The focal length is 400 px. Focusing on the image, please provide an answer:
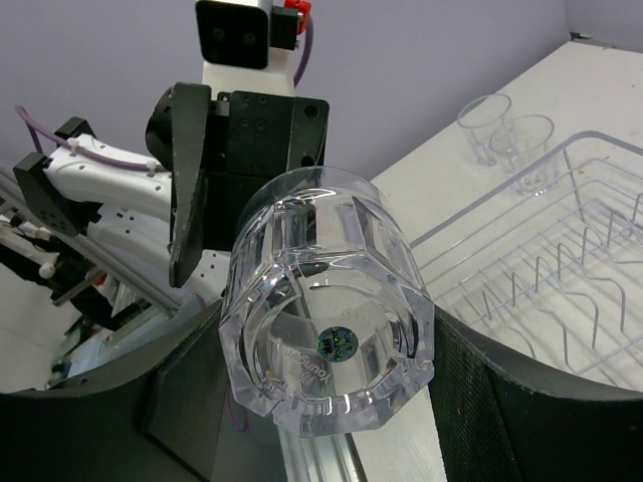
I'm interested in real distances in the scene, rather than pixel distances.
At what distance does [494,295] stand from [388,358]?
17.10 inches

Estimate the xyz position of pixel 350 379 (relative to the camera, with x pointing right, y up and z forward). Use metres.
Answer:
(0.006, -0.040, 0.119)

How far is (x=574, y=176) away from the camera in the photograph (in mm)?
559

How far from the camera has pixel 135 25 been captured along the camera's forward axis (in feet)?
1.94

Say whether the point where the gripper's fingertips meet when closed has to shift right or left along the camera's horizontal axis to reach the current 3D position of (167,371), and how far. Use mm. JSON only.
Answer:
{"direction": "left", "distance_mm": 33}

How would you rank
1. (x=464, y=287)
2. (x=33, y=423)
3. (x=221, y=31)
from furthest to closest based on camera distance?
1. (x=464, y=287)
2. (x=221, y=31)
3. (x=33, y=423)

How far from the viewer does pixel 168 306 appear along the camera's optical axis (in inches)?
34.47

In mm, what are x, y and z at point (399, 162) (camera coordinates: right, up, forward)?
(144, 175, 814)

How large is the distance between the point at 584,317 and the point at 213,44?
17.55 inches

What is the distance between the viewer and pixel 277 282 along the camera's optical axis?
0.11 m

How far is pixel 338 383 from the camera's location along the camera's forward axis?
11.9cm

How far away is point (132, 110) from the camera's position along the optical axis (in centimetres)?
65.4

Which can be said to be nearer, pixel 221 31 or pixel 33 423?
pixel 33 423

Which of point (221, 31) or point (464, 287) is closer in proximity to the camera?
point (221, 31)

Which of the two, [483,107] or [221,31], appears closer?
[221,31]

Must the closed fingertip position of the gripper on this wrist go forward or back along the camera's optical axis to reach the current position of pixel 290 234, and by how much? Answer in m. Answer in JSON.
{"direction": "back", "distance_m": 0.020}

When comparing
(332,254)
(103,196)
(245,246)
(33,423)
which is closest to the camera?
(33,423)

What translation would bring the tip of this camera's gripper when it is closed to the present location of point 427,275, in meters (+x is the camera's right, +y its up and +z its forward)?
(0.146, -0.024, 0.434)

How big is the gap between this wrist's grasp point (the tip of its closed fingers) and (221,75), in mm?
178

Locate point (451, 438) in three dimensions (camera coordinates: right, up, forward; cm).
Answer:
(3.3, -5.2, 10.7)

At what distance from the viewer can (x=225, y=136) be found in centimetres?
24.7

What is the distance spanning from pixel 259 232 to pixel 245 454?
50.7cm

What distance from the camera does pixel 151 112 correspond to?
664 millimetres

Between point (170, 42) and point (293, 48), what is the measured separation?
0.47 meters

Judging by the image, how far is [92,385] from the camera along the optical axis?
0.236 ft

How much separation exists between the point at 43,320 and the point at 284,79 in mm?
2421

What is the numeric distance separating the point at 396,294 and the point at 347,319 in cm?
1.6
